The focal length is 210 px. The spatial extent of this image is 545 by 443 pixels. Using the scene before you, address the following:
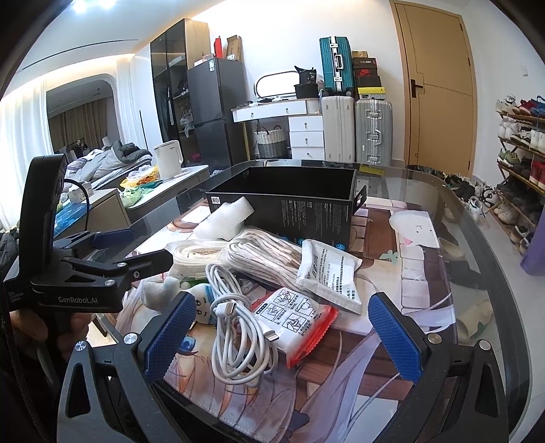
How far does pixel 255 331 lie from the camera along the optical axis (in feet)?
0.374

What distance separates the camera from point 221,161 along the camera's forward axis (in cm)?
237.8

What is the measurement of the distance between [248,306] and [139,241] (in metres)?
0.285

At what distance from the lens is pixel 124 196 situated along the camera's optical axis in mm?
766

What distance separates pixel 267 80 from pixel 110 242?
256.7cm

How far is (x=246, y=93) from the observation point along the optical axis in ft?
7.113

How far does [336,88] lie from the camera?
1528mm

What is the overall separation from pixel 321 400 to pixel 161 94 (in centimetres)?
344.4

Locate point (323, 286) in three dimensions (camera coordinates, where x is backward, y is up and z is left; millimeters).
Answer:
(-164, -41, -33)

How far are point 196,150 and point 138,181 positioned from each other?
66.09 inches

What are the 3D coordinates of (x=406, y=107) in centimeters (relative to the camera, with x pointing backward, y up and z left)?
(-165.0, 139.7, -134.4)

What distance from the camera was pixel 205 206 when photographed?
1.334 ft

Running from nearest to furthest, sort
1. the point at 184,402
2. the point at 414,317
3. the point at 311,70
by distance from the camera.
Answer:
the point at 184,402 → the point at 414,317 → the point at 311,70

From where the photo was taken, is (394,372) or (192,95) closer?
(394,372)

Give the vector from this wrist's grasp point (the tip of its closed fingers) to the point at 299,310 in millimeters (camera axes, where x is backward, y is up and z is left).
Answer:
(-22, -20, -11)

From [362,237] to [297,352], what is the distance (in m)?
0.187

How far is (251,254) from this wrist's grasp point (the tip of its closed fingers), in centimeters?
7.4

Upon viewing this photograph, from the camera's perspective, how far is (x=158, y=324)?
0.070 meters

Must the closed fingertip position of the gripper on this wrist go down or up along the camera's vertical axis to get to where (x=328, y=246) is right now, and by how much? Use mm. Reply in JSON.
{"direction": "up", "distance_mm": 25}

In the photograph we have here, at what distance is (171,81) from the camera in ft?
6.502

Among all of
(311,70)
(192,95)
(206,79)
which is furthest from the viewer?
(192,95)

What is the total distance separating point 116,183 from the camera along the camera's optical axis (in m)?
1.305

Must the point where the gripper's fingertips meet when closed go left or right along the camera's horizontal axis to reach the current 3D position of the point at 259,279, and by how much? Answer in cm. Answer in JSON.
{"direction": "left", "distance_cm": 2.3}

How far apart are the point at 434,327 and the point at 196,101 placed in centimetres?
282.2

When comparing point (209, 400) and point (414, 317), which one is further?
point (414, 317)

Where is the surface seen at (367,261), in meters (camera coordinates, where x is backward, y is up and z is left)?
(-0.226, -0.029, -0.097)

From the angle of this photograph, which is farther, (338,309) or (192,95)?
(192,95)
